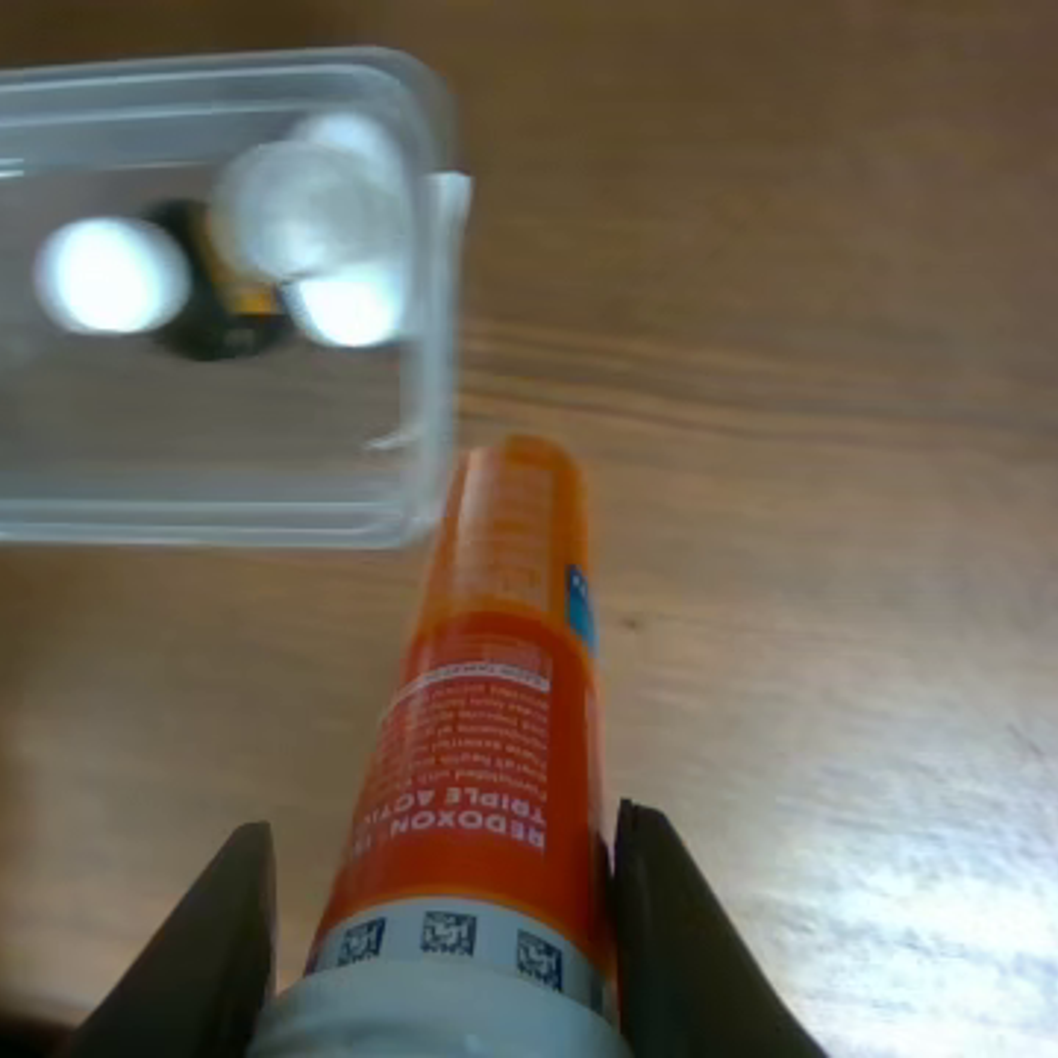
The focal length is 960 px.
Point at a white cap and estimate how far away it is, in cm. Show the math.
Position in the image: (110, 265)
Edge pixels: (113, 218), (113, 333)
Apparent size = 333 - 218 = 115 px
Real size ≈ 3.0 cm
Distance from the camera = focal length × real size / apparent size = 960 × 3.0 / 115 = 25.0 cm
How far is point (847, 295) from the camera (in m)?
0.325
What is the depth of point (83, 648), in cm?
41.4
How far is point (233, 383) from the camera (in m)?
0.375
